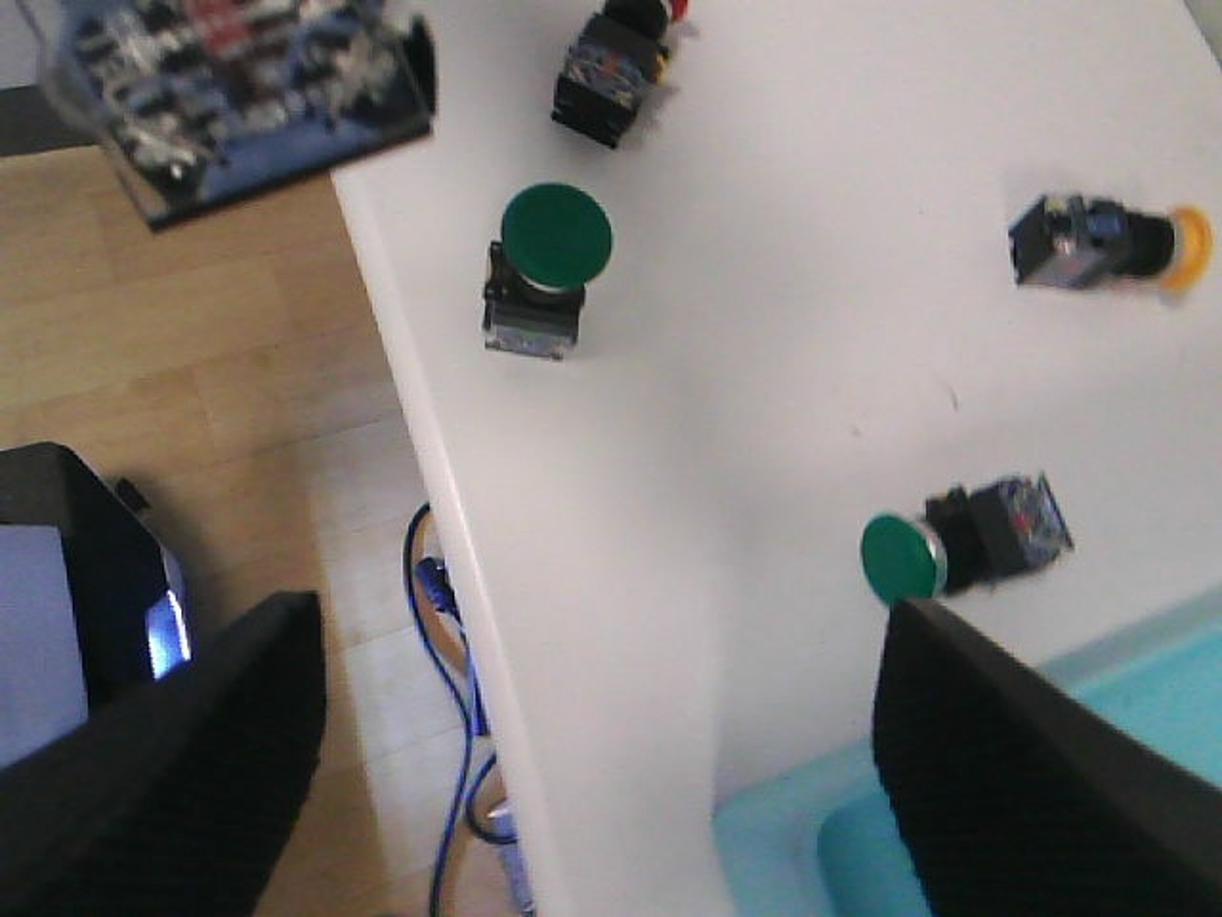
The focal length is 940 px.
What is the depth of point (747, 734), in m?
0.354
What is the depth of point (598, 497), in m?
0.368
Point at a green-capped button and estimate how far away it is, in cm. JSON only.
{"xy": [554, 228], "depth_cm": 31.1}
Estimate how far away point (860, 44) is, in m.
0.466
